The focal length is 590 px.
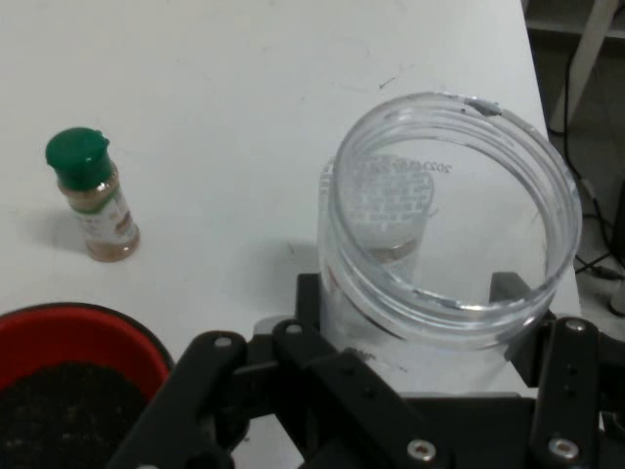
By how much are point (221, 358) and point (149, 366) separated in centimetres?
22.0

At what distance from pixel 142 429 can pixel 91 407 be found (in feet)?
0.856

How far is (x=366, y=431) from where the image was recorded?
9.7 centimetres

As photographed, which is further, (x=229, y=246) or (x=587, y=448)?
(x=229, y=246)

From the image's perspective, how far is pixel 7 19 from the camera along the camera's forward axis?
24.84 inches

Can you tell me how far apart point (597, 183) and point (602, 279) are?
0.826 feet

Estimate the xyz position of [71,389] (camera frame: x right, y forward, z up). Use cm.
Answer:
(-14.1, 34.8, -9.1)

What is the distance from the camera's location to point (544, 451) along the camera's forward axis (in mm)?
96

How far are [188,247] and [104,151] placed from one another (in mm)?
105

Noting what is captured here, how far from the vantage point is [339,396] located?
10.7 cm

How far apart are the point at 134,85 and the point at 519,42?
0.388 m

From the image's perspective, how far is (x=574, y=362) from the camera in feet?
0.410

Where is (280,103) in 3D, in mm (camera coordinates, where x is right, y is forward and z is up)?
(-30, 552, 122)

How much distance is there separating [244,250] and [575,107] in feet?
3.914

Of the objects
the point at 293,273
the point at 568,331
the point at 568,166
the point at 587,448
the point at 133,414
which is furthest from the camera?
the point at 568,166

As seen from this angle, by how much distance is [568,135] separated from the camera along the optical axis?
4.382 feet

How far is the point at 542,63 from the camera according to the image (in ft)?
4.893

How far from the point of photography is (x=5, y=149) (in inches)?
20.16

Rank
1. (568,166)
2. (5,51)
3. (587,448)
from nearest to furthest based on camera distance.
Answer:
(587,448), (5,51), (568,166)

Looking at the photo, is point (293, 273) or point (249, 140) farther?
point (249, 140)

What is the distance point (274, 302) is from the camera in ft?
1.383

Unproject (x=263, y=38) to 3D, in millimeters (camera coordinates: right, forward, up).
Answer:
(-51, 611, 201)
